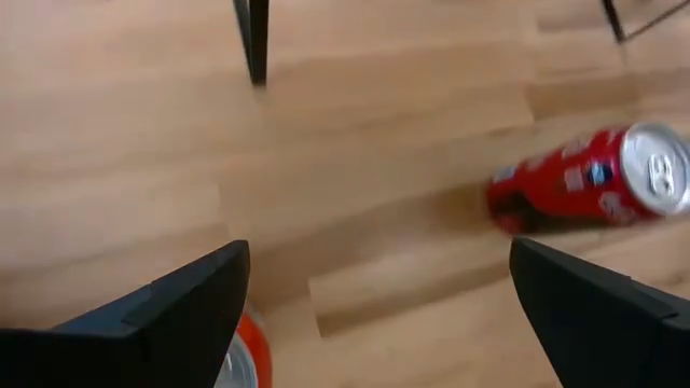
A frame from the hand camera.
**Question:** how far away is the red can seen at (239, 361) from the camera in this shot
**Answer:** 129 mm

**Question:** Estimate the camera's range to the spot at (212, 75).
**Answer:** 275 mm

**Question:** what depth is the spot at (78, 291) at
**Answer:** 228 mm

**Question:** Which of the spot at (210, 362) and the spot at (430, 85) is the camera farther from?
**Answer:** The spot at (430, 85)

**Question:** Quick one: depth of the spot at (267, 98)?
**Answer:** 282 mm

